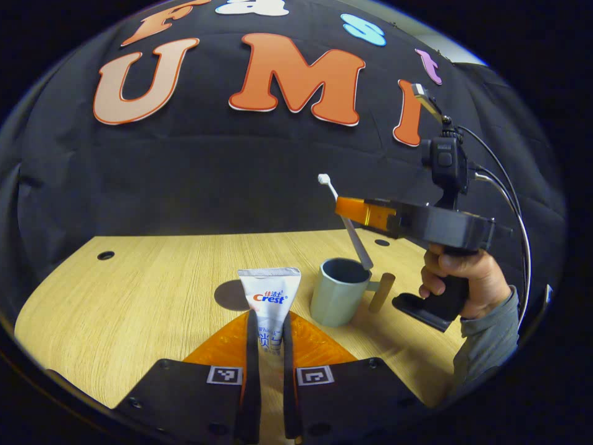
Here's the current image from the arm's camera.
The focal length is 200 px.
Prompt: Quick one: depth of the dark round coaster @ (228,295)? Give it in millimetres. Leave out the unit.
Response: 313

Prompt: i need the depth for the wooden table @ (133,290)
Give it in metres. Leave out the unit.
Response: 0.253

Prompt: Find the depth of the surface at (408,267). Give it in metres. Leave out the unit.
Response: 0.489

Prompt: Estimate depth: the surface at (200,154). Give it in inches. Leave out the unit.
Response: 17.1

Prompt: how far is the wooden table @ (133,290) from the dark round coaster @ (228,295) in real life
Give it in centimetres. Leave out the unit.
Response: 19.1

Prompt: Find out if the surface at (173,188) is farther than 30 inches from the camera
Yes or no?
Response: No.

